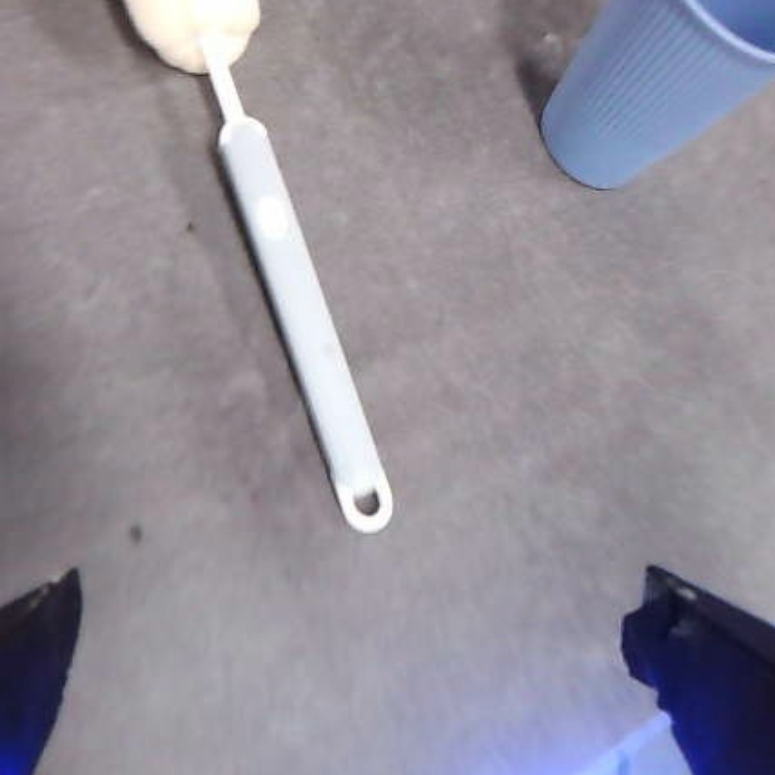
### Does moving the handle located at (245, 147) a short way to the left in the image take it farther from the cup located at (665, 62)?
yes

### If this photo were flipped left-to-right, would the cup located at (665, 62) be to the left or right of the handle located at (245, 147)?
left

